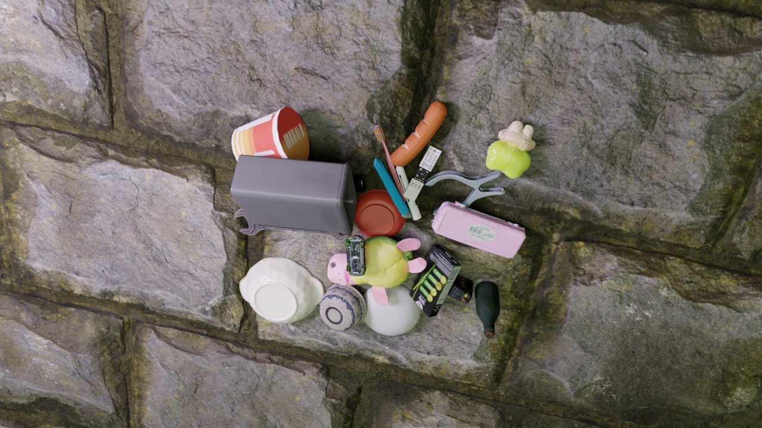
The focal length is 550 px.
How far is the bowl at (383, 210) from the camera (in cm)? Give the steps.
Opposite edges: (354, 219), (406, 219)
Physical size ≈ 11.5 cm
Size in pixels = 406 - 354 = 52 px
Depth = focal length * physical size / size in pixels = 550 * 11.5 / 52 = 121.6 cm
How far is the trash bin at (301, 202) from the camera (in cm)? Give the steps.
Opposite edges: (231, 193), (356, 199)
Physical size ≈ 26.0 cm
Size in pixels = sqrt((356 - 231)^2 + (199 - 193)^2) = 125 px
Depth = focal length * physical size / size in pixels = 550 * 26.0 / 125 = 114.4 cm
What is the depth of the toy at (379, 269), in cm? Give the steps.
Opposite edges: (327, 266), (426, 266)
Physical size ≈ 22.5 cm
Size in pixels = 426 - 327 = 99 px
Depth = focal length * physical size / size in pixels = 550 * 22.5 / 99 = 125.0 cm
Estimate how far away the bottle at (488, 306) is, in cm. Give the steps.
Opposite edges: (485, 280), (490, 338)
Physical size ≈ 12.8 cm
Size in pixels = sqrt((490 - 485)^2 + (338 - 280)^2) = 58 px
Depth = focal length * physical size / size in pixels = 550 * 12.8 / 58 = 121.4 cm
